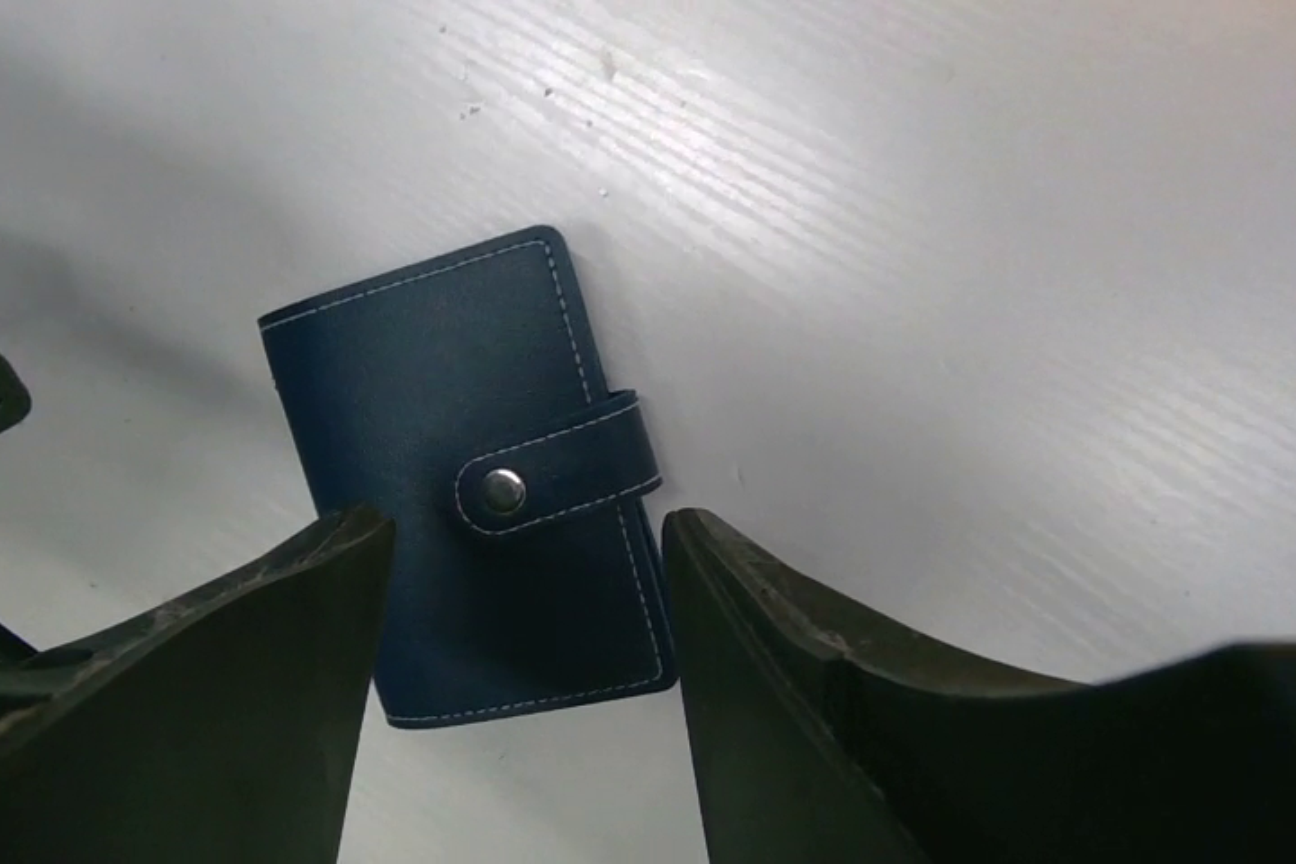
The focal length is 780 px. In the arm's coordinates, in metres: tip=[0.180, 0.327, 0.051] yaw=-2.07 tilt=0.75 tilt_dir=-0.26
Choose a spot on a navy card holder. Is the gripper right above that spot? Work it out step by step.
Navy card holder: pixel (465, 427)
Spot straight below the gripper: (543, 500)
Offset right in the image ~ -0.018 m
Offset up in the image ~ 0.014 m
Image right, in the arm's axes = (cos(yaw), sin(yaw)) = (cos(-2.07), sin(-2.07)) = (-0.479, -0.878)
Image up, in the arm's axes = (-sin(yaw), cos(yaw)) = (0.878, -0.479)
Move = offset right * image right + offset up * image up = -0.018 * (-0.479, -0.878) + 0.014 * (0.878, -0.479) = (0.021, 0.009) m
Goal = tip + move = (0.180, 0.327) + (0.021, 0.009) = (0.201, 0.336) m
Length of the move = sqrt(0.021**2 + 0.009**2) = 0.023 m
Lined up (within 0.02 m)? 0.023 >= 0.02, so no
